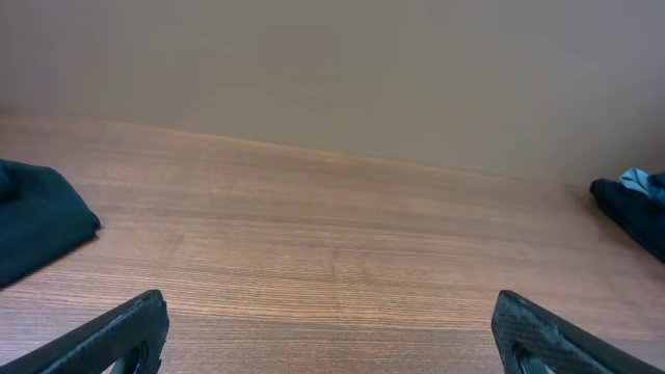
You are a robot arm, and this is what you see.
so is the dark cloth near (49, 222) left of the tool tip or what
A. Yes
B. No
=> A. Yes
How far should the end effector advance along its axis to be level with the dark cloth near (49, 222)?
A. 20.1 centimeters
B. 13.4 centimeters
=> A. 20.1 centimeters
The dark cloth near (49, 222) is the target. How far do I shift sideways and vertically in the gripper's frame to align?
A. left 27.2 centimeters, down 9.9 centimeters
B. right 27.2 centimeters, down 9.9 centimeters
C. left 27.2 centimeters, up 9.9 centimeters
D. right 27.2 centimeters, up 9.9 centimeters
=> A. left 27.2 centimeters, down 9.9 centimeters
